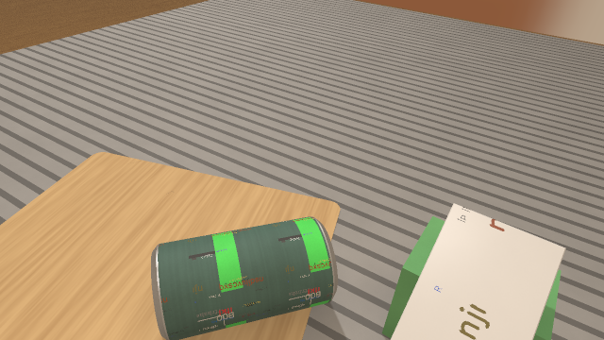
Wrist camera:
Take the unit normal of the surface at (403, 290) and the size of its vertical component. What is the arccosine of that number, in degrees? 90
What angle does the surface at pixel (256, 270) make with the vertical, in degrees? 53
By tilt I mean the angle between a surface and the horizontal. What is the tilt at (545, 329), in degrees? 0
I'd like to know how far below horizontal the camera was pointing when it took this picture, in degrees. 36
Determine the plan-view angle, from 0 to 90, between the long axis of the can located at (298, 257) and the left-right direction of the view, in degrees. 17
